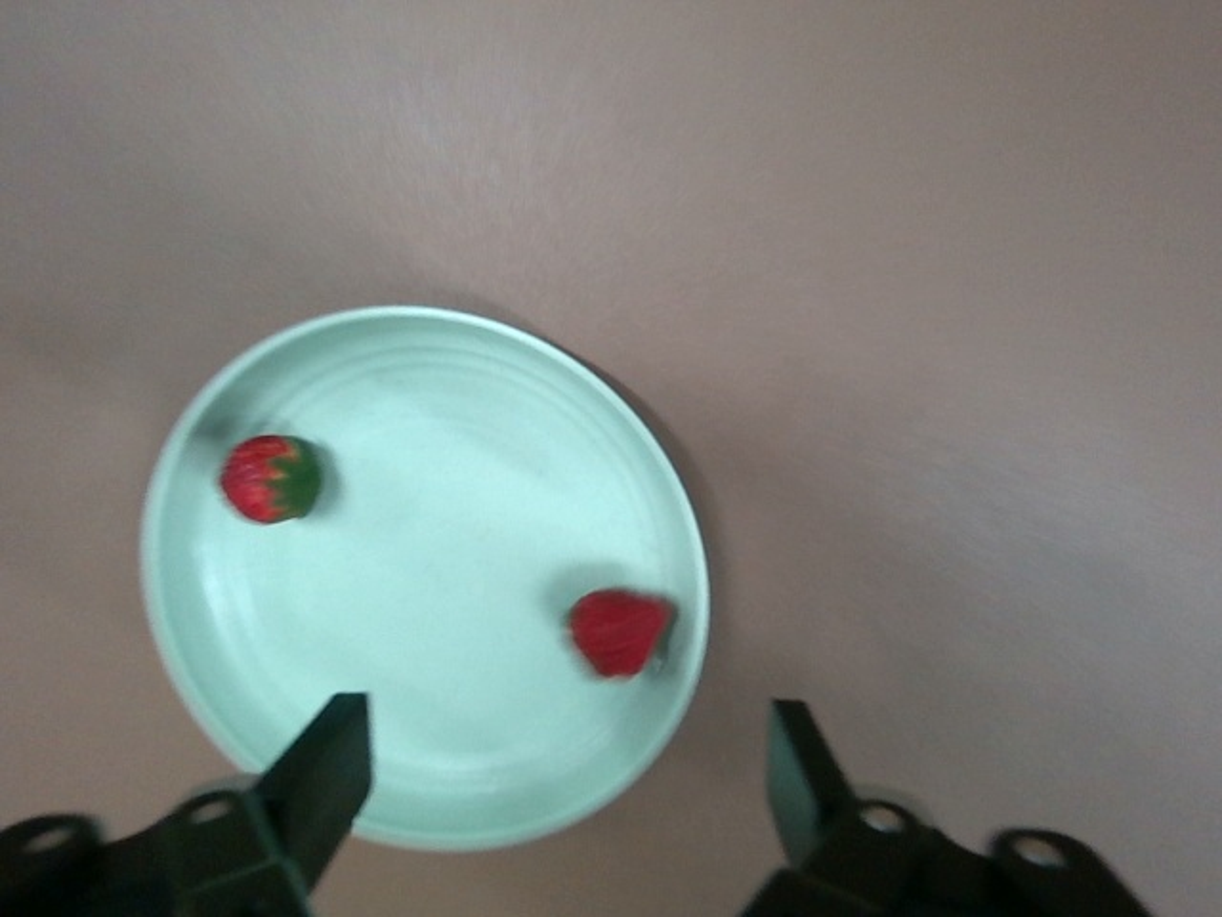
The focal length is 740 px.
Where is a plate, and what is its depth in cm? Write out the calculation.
Position in the image: (440, 574)
Opposite edges: (175, 428), (678, 722)
Apparent span = sqrt((678 - 175)**2 + (722 - 428)**2) = 583 px
Physical span ~ 20.1 cm
Distance = focal length * physical span / apparent span = 740 * 20.1 / 583 = 25.5 cm
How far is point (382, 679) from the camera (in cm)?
28.7
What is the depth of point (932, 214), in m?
0.242
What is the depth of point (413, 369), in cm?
25.7
